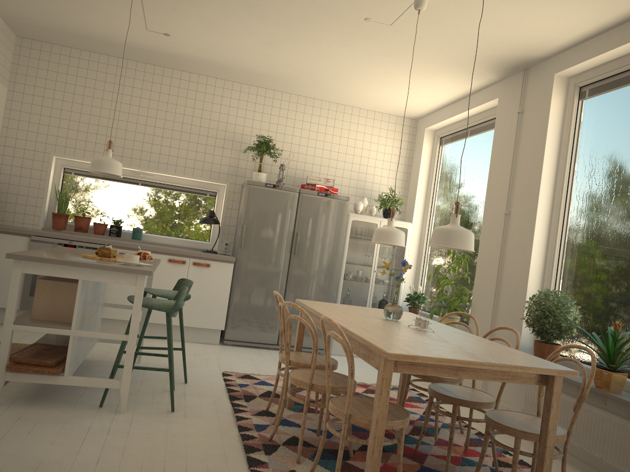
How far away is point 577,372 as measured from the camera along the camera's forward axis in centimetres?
237

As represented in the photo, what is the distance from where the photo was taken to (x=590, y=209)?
154 inches

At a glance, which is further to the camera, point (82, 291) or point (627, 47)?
point (627, 47)

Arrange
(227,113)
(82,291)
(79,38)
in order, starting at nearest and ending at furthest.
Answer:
1. (82,291)
2. (79,38)
3. (227,113)

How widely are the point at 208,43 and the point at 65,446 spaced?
3.74 m

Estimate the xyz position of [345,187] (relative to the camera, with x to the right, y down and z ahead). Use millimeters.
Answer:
(365, -538, 6542)

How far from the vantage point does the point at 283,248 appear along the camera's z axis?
19.2ft

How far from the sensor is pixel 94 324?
4054 mm

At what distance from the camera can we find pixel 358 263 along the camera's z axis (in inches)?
240

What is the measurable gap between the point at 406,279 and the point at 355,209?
1.09 m

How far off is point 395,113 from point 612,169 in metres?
3.19

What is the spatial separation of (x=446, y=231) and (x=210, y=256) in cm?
341

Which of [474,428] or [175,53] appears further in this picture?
[175,53]

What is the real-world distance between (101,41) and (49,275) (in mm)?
3237

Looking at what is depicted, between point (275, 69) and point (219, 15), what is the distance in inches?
48.7

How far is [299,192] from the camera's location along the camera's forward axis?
5.90 meters

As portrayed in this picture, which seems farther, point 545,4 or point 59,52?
point 59,52

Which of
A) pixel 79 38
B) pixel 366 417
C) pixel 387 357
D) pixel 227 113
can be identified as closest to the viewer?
pixel 387 357

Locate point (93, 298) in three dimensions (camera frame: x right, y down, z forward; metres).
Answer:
(-1.55, 0.46, 3.82)

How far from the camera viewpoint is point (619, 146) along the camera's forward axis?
374 centimetres

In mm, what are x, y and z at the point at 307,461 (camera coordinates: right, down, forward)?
(-40, 1207, 2863)

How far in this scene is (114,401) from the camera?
3.45 m

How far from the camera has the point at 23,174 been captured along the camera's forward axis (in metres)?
5.70
